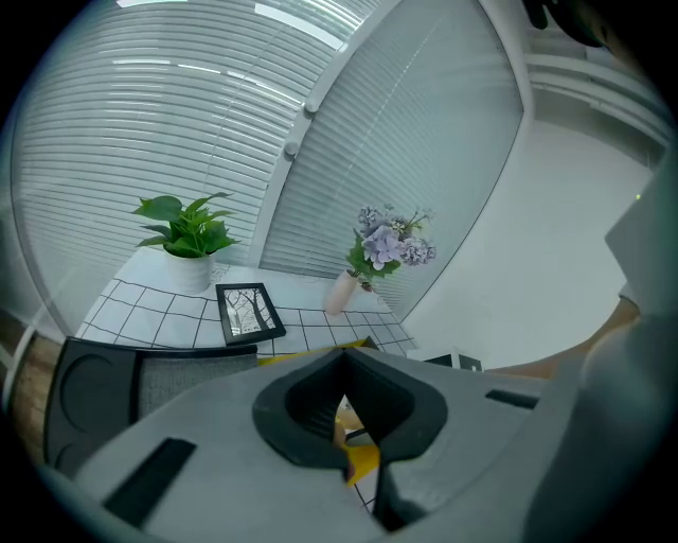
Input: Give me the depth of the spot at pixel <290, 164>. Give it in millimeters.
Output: About 333 millimeters
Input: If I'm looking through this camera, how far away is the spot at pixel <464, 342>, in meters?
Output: About 0.827 meters
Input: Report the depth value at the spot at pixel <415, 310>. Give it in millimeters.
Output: About 1138 millimeters
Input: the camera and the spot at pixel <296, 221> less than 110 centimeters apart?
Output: Yes
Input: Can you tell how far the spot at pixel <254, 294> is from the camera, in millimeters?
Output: About 345 millimeters
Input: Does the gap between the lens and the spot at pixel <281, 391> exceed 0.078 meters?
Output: No
